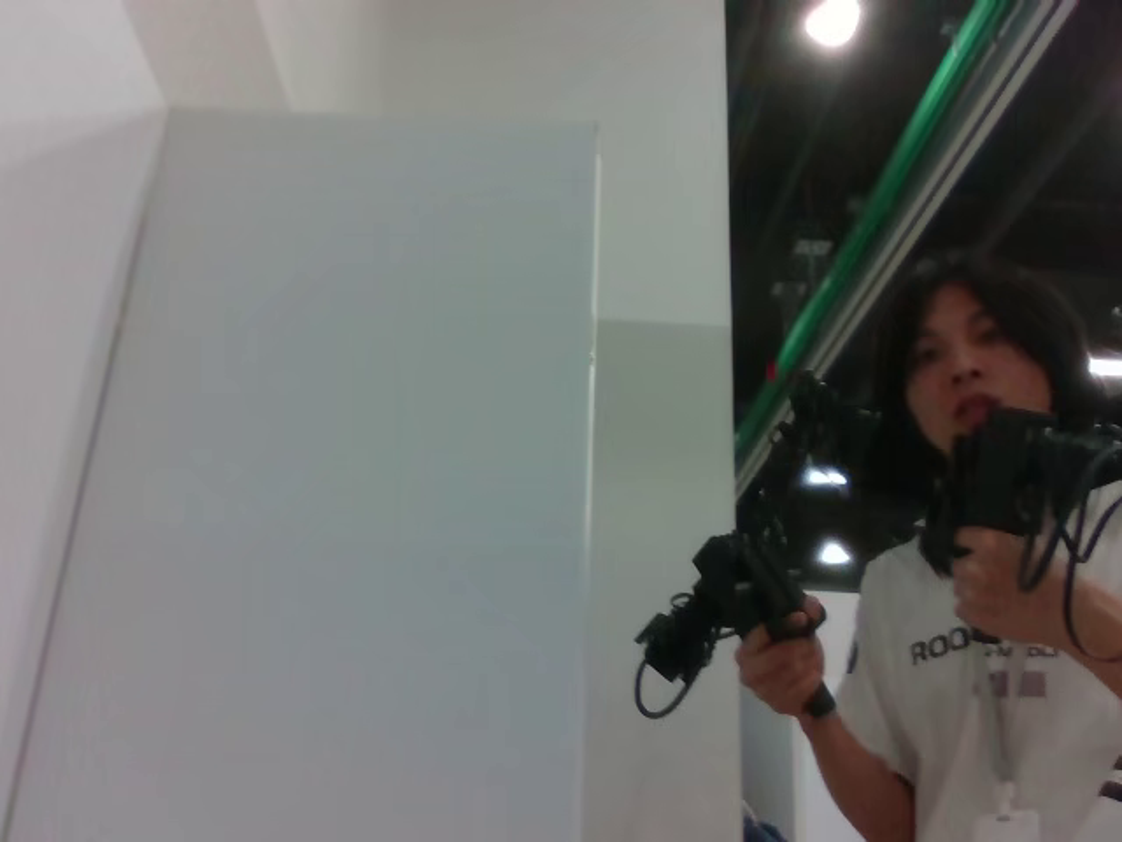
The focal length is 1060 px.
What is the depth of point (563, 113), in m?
2.371
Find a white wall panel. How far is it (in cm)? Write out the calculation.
Location: (353, 493)
Edge pixels: (85, 476), (587, 493)
Apparent size = √((587 − 85)² + (493 − 476)²) = 502 px
Physical size ≈ 38.0 cm
Depth = focal length × physical size ÷ apparent size = 1060 × 38.0 ÷ 502 = 80.2 cm
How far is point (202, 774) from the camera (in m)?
0.737
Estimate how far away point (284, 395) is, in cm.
84.3
